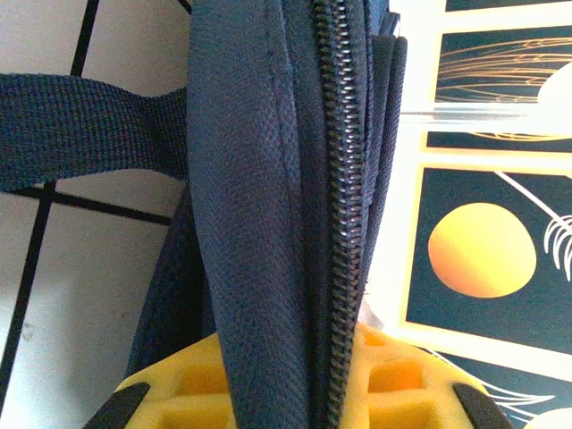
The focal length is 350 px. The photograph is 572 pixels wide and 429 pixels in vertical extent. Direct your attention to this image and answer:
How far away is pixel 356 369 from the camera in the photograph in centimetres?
6.8

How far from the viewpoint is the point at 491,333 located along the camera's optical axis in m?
0.630

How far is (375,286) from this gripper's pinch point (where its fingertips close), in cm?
64.1

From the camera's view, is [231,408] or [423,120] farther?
[423,120]

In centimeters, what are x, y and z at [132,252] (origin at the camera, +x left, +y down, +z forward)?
(6.4, 1.5, 15.0)

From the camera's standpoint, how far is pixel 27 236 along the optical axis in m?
0.108

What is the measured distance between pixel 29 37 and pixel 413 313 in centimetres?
69.8

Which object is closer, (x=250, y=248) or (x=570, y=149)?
(x=250, y=248)

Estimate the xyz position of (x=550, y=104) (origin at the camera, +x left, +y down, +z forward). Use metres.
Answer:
(-0.474, -0.200, 0.622)

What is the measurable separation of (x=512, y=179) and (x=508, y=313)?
0.810 ft

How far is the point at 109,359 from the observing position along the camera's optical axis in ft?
0.470

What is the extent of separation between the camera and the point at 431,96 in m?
0.665

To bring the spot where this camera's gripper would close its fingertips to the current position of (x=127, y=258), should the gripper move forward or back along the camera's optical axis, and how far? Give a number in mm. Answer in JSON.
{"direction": "forward", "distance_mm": 53}

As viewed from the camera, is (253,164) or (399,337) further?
(399,337)

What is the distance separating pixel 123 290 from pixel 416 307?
633 mm

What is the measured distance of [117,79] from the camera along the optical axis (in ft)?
0.431

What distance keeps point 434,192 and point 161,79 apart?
0.648m

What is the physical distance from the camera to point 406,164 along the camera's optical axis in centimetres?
72.3

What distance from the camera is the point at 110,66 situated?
0.128m

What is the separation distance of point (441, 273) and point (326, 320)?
0.680m

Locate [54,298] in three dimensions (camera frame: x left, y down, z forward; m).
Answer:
(0.078, 0.028, 0.119)

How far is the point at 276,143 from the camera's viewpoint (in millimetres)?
61

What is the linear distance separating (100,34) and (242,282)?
0.114 m

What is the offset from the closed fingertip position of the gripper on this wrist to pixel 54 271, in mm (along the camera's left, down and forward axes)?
(79, -16, 24)

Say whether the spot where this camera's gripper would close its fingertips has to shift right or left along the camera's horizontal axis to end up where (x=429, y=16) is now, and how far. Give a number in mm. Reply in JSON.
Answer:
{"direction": "right", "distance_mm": 190}
